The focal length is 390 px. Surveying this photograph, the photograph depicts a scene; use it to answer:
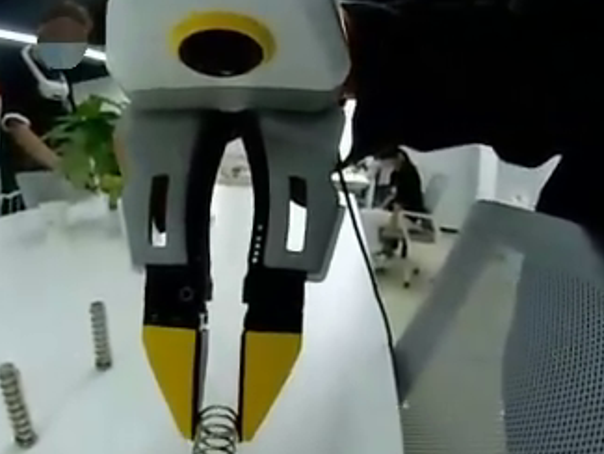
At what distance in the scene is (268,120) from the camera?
144 mm

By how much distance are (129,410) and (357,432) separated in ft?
0.527

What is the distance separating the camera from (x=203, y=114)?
0.141 metres

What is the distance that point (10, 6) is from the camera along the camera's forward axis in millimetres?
2724

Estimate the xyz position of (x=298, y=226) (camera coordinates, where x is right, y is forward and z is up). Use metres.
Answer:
(-0.001, 0.143, 0.000)

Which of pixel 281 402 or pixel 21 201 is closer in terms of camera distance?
pixel 281 402

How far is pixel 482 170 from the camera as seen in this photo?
14.890 feet

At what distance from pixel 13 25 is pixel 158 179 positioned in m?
4.634

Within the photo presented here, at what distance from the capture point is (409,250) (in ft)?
13.140

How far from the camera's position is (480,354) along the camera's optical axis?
0.873 feet

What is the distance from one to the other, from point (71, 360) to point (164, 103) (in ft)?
0.874

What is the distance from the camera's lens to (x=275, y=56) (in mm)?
107

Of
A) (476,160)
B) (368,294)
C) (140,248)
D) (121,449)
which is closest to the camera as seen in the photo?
(140,248)

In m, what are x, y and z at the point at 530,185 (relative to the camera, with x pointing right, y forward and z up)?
(2.511, 3.772, 0.556)

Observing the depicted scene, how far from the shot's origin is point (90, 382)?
0.257m

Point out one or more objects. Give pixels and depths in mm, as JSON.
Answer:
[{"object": "spring", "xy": [15, 404], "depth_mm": 169}]

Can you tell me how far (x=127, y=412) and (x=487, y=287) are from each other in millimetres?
294

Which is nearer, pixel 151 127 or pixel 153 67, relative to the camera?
pixel 153 67
